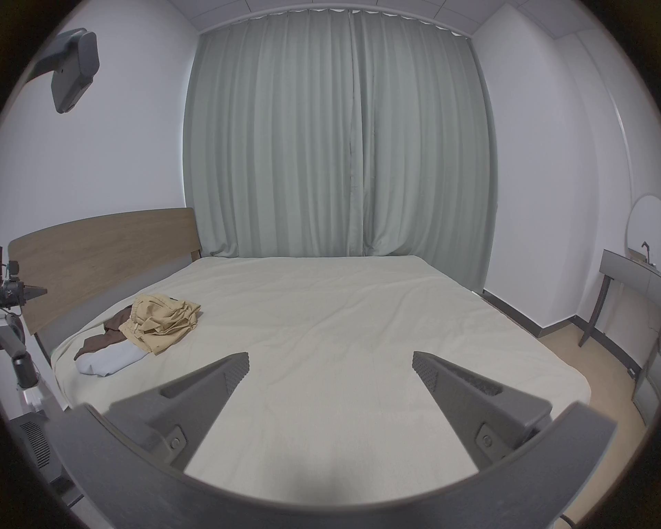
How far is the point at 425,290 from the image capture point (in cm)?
82.4

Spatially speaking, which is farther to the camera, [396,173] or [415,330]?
[396,173]

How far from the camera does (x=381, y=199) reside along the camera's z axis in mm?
1329

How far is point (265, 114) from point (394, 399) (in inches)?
71.98

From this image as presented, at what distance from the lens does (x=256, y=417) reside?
27.7 centimetres

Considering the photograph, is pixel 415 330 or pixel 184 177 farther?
pixel 184 177

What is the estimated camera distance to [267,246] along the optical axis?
4.885 feet

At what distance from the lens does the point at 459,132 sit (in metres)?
1.090

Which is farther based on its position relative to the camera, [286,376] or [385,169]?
[385,169]

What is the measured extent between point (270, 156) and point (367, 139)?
77.4cm

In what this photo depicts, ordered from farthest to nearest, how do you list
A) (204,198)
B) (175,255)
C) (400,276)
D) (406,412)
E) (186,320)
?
(204,198) > (175,255) > (400,276) > (186,320) > (406,412)

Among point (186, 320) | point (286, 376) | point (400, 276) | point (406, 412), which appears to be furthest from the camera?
point (400, 276)

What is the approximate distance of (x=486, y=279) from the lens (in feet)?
4.598

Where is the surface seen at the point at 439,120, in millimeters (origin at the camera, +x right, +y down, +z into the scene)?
(907, -1206, 1080)

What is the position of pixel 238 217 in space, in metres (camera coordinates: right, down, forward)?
(-0.786, -0.405, 1.393)

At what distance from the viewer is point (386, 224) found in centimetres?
138.8

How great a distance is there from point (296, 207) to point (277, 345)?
1137 millimetres

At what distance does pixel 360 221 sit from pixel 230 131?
1345 mm

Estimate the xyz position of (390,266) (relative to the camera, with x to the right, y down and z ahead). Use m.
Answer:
(0.416, 0.009, 1.205)

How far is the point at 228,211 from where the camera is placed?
1391 mm

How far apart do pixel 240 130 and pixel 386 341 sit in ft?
5.738

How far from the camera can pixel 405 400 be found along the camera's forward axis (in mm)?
307

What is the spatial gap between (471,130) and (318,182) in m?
1.460
